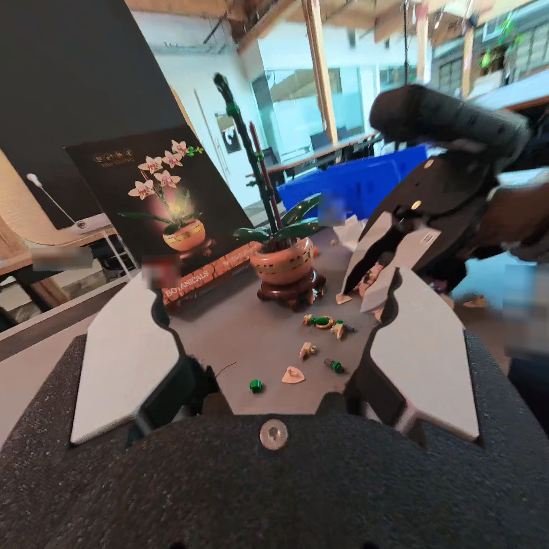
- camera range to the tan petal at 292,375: 7.9 inches
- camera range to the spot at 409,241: 7.8 inches
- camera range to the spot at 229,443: 1.9 inches
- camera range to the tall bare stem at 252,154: 8.9 inches
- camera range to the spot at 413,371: 2.6 inches
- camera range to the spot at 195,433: 2.0 inches
